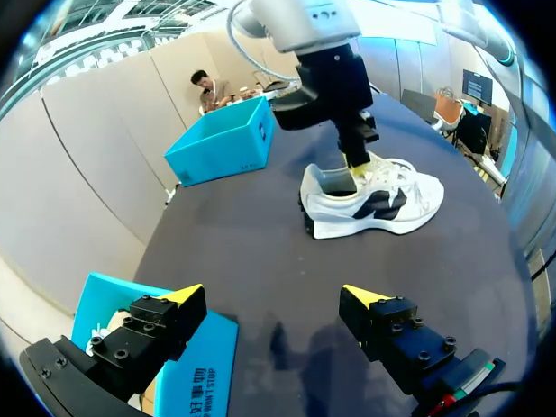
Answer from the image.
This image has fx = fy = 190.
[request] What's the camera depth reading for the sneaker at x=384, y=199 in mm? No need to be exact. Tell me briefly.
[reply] I'd say 263 millimeters.
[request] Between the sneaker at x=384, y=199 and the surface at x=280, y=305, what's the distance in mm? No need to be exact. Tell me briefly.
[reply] Somewhere around 229 millimeters.
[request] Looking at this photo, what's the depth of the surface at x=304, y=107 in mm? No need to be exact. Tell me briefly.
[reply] 176 millimeters.
